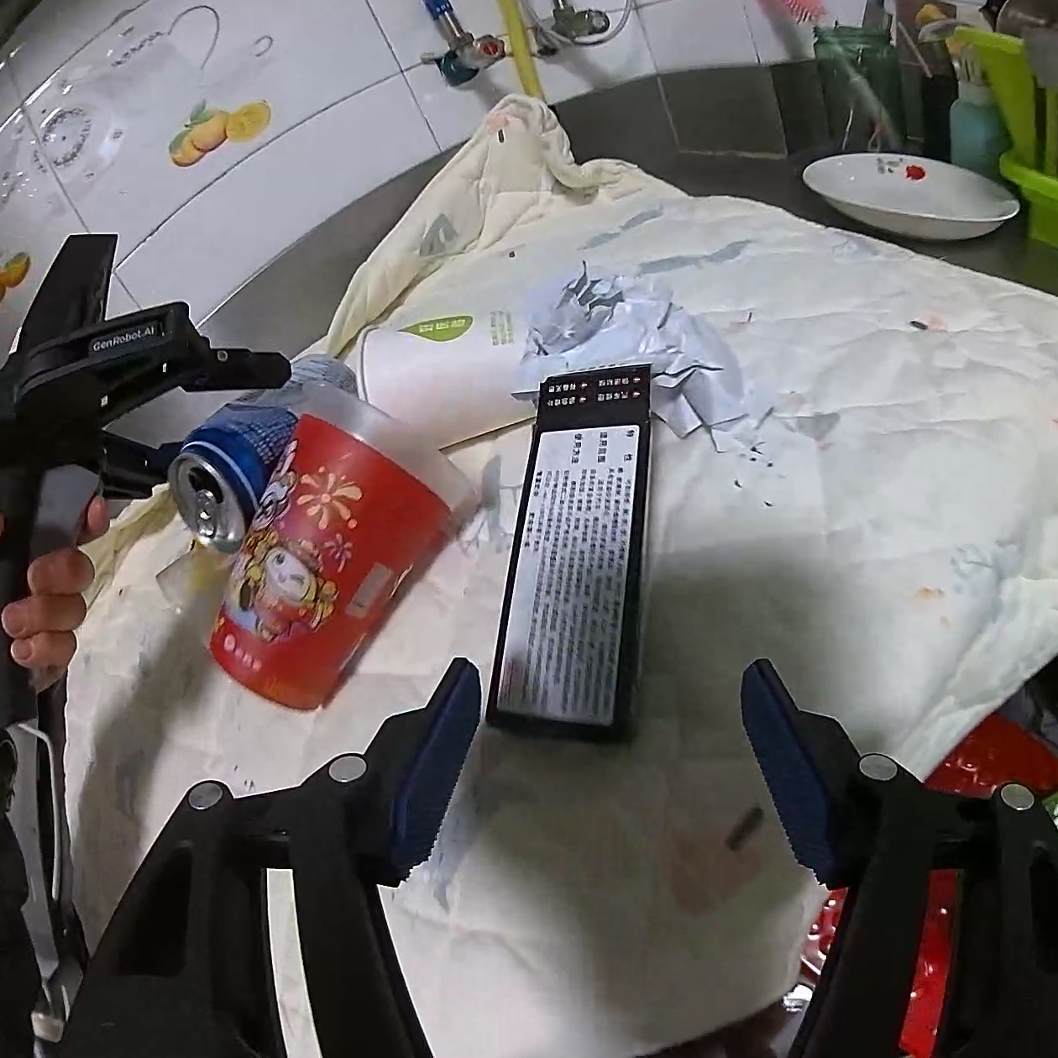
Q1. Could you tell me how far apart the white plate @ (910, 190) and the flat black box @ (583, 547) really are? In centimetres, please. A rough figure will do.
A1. 45cm.

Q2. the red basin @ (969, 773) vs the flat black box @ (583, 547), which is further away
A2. The red basin.

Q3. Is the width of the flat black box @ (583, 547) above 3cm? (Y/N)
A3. Y.

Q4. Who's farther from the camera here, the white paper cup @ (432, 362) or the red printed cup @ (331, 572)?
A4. The white paper cup.

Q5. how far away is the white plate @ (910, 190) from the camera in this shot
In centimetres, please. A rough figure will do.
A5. 32cm.

